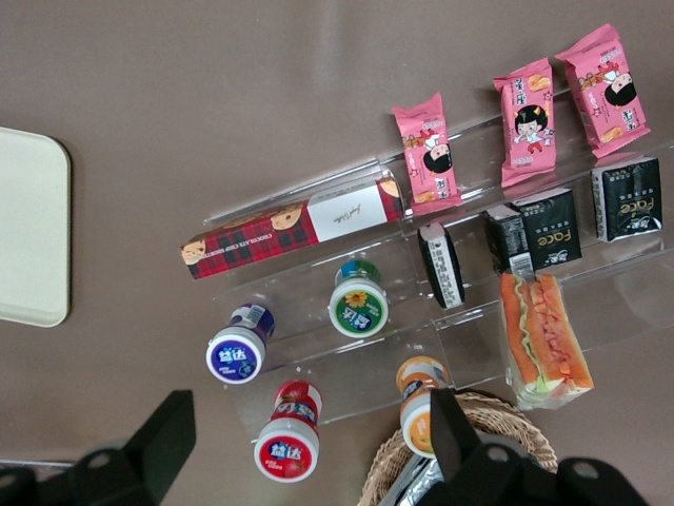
Q1. So how far is the spot at (x=286, y=443) from the point at (x=550, y=203)?
A1. 328 mm

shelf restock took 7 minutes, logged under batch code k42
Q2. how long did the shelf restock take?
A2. 7 minutes

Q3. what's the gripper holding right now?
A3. it doesn't seem to be holding anything, though one jaw overlaps the basket area in view.

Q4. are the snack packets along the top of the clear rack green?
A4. no, they're pink

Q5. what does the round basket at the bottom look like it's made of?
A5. woven wicker or straw

Q6. Quick one: depth of the spot at (x=286, y=443)?
A6. 341 mm

